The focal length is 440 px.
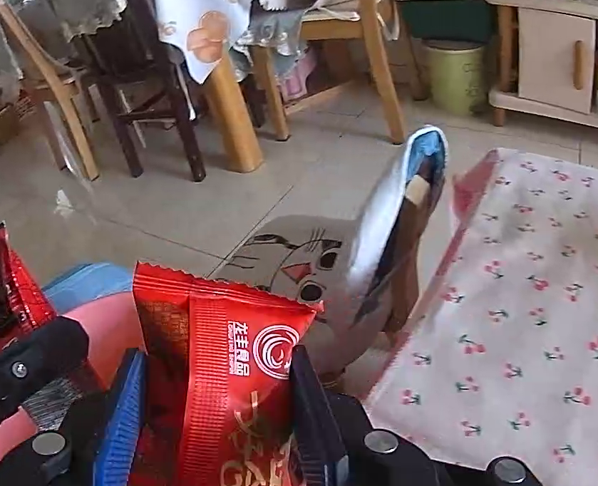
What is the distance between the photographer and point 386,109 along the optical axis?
4.173 feet

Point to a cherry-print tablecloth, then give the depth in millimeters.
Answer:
[574,384], 218 millimeters

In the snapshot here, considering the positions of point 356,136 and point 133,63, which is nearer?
point 133,63

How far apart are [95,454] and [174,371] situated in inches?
1.68

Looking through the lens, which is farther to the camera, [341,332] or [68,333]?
[341,332]

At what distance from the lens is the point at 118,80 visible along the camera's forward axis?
1.265 metres

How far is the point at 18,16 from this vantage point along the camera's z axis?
1157 mm

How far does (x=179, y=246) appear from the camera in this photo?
1.177 meters

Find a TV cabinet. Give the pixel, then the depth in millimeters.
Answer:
(556, 60), 1038 millimeters

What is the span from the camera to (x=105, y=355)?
0.936ft

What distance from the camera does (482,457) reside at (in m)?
0.201

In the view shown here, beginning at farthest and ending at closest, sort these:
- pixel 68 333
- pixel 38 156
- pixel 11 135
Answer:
pixel 11 135
pixel 38 156
pixel 68 333

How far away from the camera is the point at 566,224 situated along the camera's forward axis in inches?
12.59

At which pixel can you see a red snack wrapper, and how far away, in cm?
(225,419), 10.2 cm

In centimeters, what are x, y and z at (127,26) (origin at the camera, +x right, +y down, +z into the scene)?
(-47.1, -63.2, 108.7)

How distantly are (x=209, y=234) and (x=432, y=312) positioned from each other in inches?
38.06

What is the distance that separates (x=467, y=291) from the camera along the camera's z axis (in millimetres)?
292

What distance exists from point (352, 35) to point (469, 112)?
1.664 feet

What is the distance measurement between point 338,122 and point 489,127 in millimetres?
529

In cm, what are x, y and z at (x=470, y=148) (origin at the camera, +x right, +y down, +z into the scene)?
(52.5, -28.0, 124.1)
